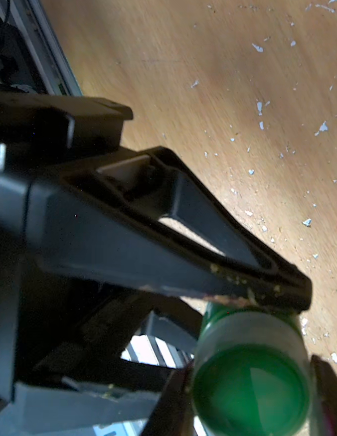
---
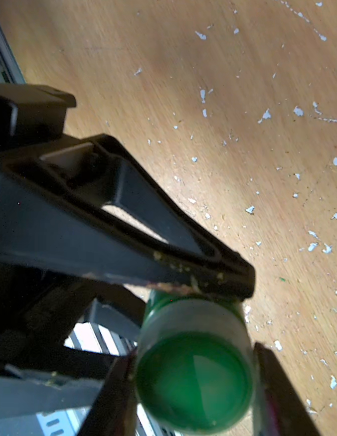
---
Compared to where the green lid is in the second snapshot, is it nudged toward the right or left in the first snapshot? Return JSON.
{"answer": "right"}
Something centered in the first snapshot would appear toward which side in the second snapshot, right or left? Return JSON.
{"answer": "left"}
